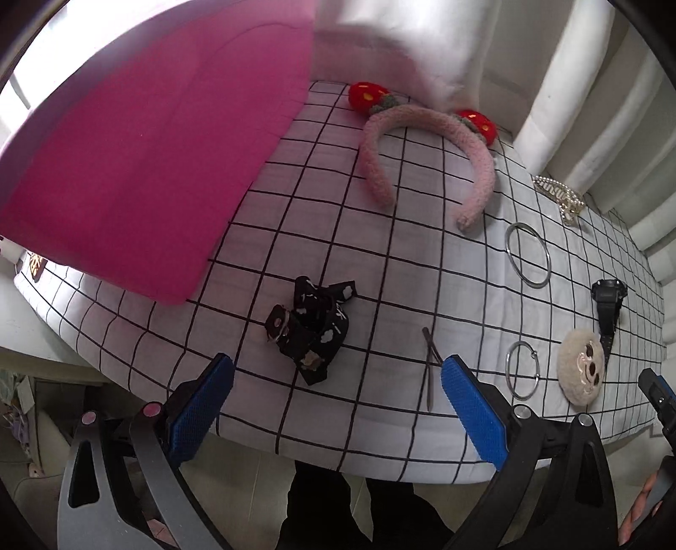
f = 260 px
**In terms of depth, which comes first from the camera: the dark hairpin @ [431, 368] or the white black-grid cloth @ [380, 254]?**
dark hairpin

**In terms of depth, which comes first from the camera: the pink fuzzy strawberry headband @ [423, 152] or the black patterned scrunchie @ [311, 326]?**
black patterned scrunchie

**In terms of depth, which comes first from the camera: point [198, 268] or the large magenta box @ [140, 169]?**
large magenta box @ [140, 169]

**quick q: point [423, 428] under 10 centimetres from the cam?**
no

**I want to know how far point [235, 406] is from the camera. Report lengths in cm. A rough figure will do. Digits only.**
16

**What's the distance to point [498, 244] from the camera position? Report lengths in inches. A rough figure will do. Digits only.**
9

